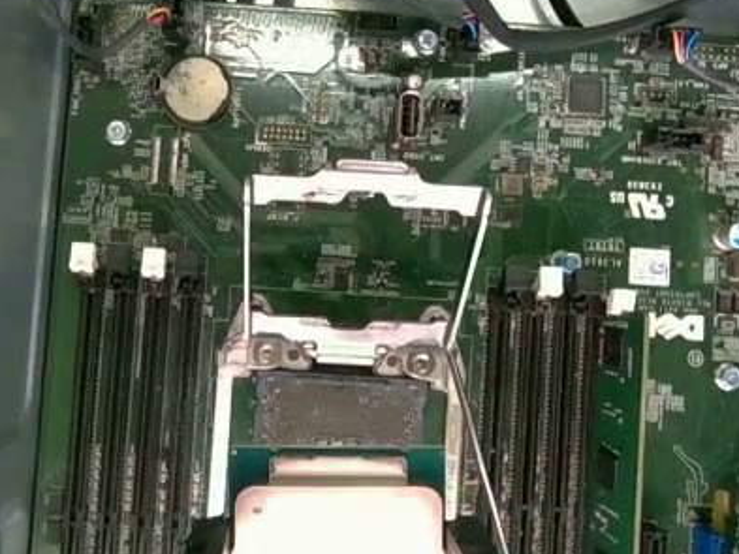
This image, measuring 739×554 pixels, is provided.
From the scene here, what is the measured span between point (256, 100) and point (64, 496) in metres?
0.134

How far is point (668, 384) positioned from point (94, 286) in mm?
178

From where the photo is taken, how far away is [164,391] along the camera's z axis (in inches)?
8.78

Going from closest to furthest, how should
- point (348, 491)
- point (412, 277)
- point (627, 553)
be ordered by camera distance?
point (348, 491)
point (627, 553)
point (412, 277)

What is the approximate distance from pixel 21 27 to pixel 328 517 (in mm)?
144

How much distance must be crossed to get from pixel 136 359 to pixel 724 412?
0.182m

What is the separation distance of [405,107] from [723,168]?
10.5 centimetres

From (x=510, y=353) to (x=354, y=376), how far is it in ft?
0.159

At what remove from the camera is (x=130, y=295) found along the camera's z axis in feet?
0.718

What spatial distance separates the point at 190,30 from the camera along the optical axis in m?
0.227

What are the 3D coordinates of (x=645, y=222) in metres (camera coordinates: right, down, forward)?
(0.086, -0.017, 0.243)

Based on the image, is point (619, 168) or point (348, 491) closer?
point (348, 491)

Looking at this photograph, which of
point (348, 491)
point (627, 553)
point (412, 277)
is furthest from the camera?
point (412, 277)

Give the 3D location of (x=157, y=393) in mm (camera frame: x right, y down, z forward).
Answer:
(-64, 35, 223)

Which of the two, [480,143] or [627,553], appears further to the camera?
[480,143]

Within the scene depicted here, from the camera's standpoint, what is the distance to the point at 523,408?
9.24 inches

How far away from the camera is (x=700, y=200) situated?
0.245 meters

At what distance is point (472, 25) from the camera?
215 millimetres

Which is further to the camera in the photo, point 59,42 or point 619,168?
point 619,168

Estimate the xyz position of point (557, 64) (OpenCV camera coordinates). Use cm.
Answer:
(5.9, -6.8, 24.0)

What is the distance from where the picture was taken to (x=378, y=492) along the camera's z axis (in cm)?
15.3

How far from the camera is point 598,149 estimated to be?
241mm

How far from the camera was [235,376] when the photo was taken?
225 mm
